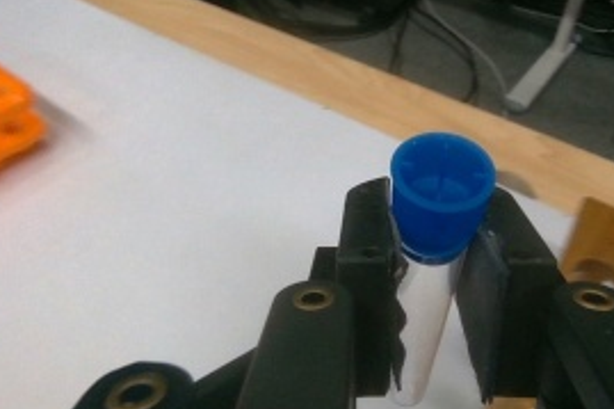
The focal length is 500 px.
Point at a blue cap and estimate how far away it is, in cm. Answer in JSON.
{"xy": [441, 167], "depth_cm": 8.5}
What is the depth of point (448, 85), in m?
1.542
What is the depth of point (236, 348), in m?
0.261
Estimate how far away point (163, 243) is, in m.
0.305
